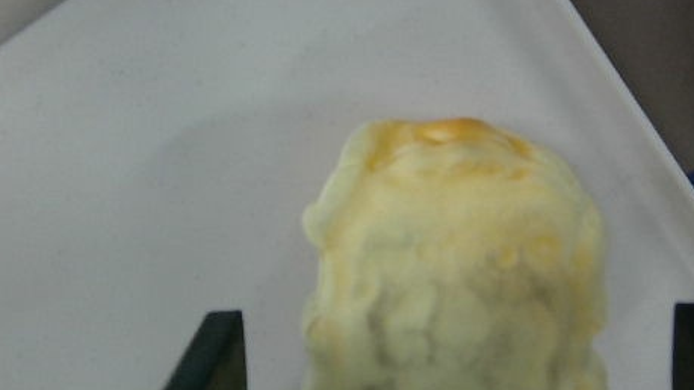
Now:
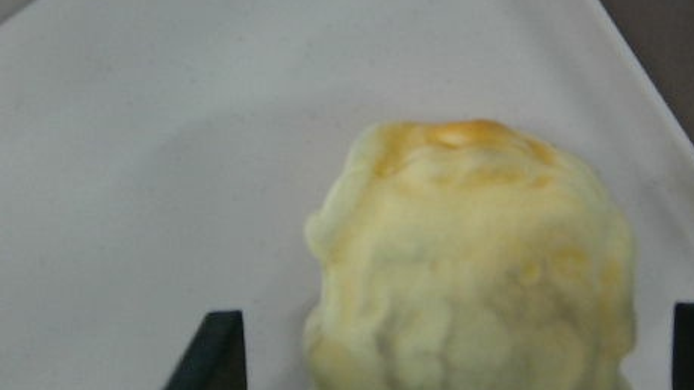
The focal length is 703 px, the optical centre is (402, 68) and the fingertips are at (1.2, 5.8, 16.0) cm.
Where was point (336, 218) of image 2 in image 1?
[331, 208]
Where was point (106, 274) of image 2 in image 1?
[118, 262]
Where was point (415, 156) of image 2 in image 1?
[403, 151]
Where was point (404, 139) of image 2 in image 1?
[394, 136]
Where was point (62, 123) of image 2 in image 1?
[78, 123]
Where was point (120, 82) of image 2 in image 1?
[131, 85]
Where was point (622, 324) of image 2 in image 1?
[593, 304]
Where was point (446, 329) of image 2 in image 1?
[431, 308]
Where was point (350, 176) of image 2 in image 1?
[343, 169]
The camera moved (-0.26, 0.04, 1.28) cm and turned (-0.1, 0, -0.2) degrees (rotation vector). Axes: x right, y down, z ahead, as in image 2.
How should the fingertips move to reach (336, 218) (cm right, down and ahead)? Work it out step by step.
In image 1: (331, 208)
Lens distortion: small, but the shift is too small to rely on once the turn is undone
Depth by eye ≈ 14.2 cm
Right of the camera = (x − centre x) × depth / focal length = (336 − 402) × 14.2 / 703 = -1.3 cm
Down from the camera = (y − centre y) × depth / focal length = (218 − 68) × 14.2 / 703 = 3.0 cm
Offset = (right, down, depth) − fingertips = (-1.3, 3.0, 14.2) − (1.2, 5.8, 16.0) = (-2.5, -2.8, -1.8) cm
Between the fingers? no
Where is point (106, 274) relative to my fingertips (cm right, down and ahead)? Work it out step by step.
In image 1: (118, 262)
Lens distortion: small
Without the rotation = (118, 262) rotated by (0.1, 0, 0.2) degrees = (117, 260)
Shift in y = 260 − 274 = -14 px
Pixels from centre = 260 − 68 = 192 px
Depth = (focal length × move down − pixels from centre × move ahead) / shift = (703 × 0.04 − 192 × 1.28) / (-14) = (28.12 − 245.76) / (-14) = -217.64 / (-14) = 15.5 cm
Right of the camera = (x − centre x) × depth / focal length = (106 − 402) × 15.5 / 703 = -6.5 cm
Down from the camera = (y − centre y) × depth / focal length = (274 − 68) × 15.5 / 703 = 4.5 cm
Offset = (right, down, depth) − fingertips = (-6.5, 4.5, 15.5) − (1.2, 5.8, 16.0) = (-7.7, -1.3, -0.5) cm
Between the fingers? no
